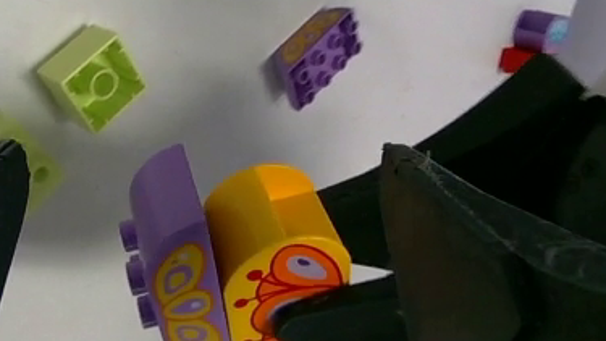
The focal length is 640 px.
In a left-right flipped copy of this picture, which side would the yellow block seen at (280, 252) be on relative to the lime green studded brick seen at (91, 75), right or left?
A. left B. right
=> A.
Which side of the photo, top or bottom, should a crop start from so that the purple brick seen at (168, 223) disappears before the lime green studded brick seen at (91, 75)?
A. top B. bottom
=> B.
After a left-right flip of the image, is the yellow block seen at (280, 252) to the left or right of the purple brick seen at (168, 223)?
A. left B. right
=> A.
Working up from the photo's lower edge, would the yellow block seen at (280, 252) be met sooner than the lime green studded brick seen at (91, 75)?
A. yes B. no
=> A.
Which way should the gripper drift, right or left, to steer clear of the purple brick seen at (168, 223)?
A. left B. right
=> B.
